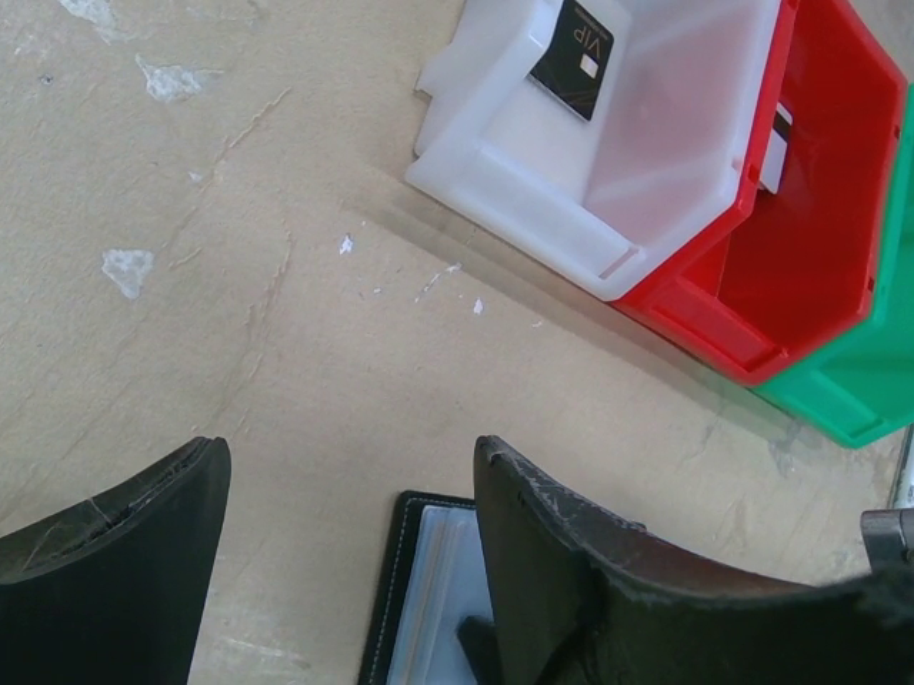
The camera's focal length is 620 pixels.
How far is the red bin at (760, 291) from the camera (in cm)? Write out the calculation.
Physical size: about 18.9 cm
Edge pixels: (708, 363), (886, 54)
Apparent size = sqrt((886 - 708)^2 + (363 - 54)^2) = 357 px
Distance from the camera = focal length * physical size / apparent size = 620 * 18.9 / 357 = 32.8 cm
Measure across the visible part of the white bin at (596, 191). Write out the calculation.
Physical size: about 13.9 cm
Edge pixels: (418, 88), (743, 161)
Apparent size = sqrt((743 - 418)^2 + (161 - 88)^2) = 333 px
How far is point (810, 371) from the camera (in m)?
0.332
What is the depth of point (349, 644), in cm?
25.0
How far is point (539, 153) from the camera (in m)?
0.300
